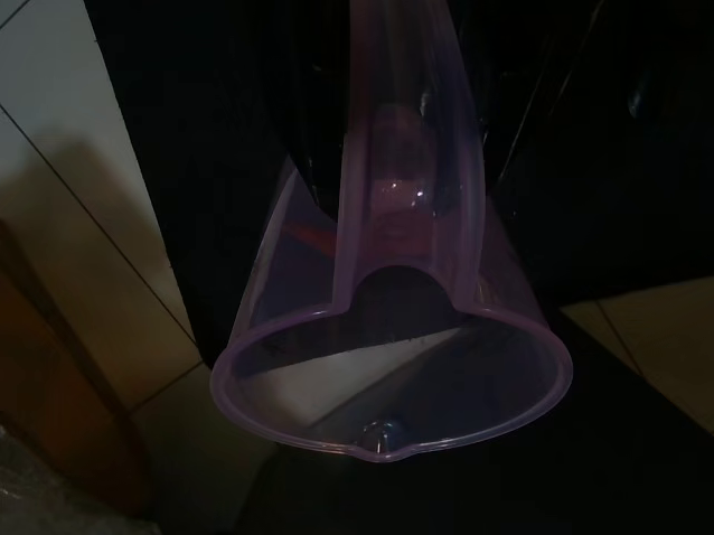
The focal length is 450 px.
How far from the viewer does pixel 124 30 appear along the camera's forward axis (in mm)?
627

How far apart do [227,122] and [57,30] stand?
276mm

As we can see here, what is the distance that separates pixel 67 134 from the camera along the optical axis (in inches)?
25.92

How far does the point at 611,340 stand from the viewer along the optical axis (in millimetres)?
718

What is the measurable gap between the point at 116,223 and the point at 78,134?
0.459 feet

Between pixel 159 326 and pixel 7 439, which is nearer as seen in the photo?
pixel 7 439

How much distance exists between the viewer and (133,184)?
0.672 m

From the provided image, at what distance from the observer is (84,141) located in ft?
2.171

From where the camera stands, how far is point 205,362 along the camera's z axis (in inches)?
29.26

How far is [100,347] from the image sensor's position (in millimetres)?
745

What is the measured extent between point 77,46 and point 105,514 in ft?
2.064

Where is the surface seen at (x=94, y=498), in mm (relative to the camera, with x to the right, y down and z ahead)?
(-304, 268, 498)

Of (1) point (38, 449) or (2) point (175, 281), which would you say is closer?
(1) point (38, 449)

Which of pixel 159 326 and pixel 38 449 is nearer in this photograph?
pixel 38 449

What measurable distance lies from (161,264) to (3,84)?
347 millimetres

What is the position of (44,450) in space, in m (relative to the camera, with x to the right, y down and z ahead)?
(-0.358, 0.209, 0.493)

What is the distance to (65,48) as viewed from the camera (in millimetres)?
636

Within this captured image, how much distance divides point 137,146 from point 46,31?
0.199 meters

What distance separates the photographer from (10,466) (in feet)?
1.453

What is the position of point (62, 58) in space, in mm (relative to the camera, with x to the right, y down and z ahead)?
(-430, -305, 639)

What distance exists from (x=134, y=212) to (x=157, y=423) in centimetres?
39.1
